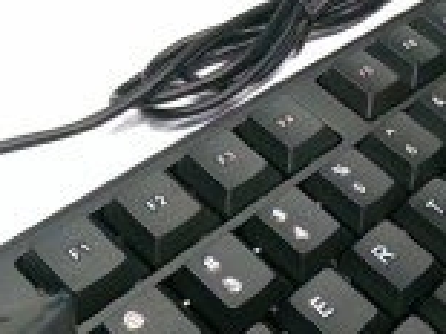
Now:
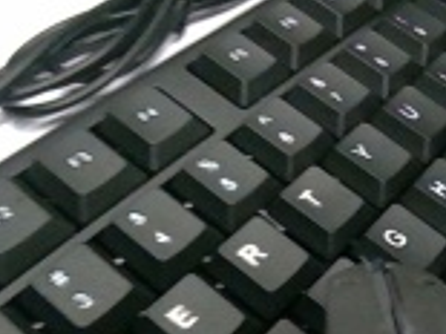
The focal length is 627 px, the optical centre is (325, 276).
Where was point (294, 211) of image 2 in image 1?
[420, 217]
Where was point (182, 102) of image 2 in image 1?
[313, 111]
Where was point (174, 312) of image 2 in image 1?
[313, 301]
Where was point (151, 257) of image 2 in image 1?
[292, 251]
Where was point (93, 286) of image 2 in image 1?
[241, 273]
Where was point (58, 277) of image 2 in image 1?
[210, 262]
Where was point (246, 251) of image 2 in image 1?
[376, 251]
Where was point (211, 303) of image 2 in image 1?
[347, 296]
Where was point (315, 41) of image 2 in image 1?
[433, 63]
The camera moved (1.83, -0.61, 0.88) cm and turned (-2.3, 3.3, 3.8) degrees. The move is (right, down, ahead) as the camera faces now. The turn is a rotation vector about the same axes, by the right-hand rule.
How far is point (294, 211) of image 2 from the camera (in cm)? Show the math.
In image 1: (420, 217)
Lens distortion: small
With the camera's turn undone = (420, 217) rotated by (2.3, -3.3, -3.8) degrees = (379, 187)
Parallax in x = 379 - 294 = 85 px
Pixels from centre = 379 - 325 = 54 px
Depth = (focal length * move right - pixels from centre * move ahead) / parallax = (627 * 1.83 - 54 * 0.88) / 85 = (1147.41 - 47.52) / 85 = 1099.89 / 85 = 12.9 cm
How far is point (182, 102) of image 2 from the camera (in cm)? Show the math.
In image 1: (313, 111)
Lens distortion: small
With the camera's turn undone = (313, 111) rotated by (2.3, -3.3, -3.8) degrees = (265, 86)
Parallax in x = 265 - 182 = 83 px
Pixels from centre = 265 - 325 = -60 px
Depth = (focal length * move right - pixels from centre * move ahead) / parallax = (627 * 1.83 - (-60) * 0.88) / 83 = (1147.41 - (-52.8)) / 83 = 1200.21 / 83 = 14.5 cm
